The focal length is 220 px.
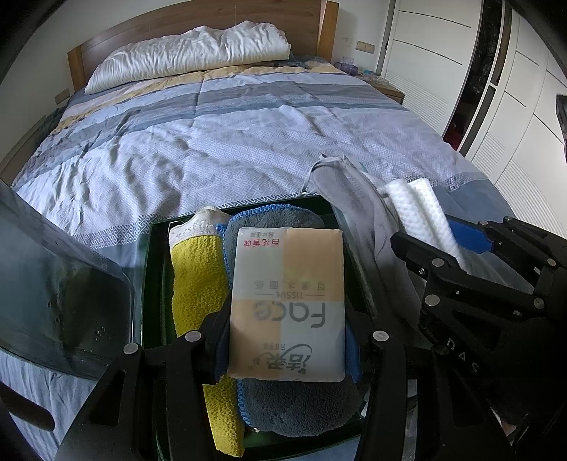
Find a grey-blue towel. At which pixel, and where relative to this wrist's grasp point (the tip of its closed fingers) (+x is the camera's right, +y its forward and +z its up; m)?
(294, 408), offset (0.006, -0.041, -0.053)

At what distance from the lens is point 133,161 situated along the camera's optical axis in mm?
297

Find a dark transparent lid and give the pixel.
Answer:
[53, 284]

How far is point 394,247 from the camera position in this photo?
13.5 cm

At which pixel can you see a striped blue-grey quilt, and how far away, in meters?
(230,135), 0.342 meters

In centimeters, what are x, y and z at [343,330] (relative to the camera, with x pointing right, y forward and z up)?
(2.5, 8.4, -3.8)

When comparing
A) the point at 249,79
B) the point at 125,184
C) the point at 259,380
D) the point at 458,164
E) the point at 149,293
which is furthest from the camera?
the point at 249,79

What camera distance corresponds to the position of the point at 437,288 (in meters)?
0.09

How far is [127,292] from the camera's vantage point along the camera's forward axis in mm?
178

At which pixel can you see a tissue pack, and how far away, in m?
(289,305), 0.089 m

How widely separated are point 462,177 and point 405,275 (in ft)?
1.22

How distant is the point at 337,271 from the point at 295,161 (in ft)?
0.79

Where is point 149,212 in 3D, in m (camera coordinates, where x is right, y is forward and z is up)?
(-0.165, 0.232, 0.035)

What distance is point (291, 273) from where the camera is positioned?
95mm

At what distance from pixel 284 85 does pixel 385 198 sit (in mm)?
618

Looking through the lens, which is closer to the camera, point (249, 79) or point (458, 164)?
point (458, 164)

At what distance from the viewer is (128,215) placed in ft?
0.76

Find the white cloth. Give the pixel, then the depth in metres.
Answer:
(418, 209), 0.122 metres

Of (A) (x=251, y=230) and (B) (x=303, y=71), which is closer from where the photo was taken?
(A) (x=251, y=230)

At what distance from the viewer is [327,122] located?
0.40m

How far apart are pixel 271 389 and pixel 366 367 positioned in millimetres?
60

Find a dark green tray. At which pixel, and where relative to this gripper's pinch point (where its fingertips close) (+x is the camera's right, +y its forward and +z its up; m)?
[154, 284], offset (-0.119, 0.043, -0.005)

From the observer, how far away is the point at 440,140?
0.43 meters
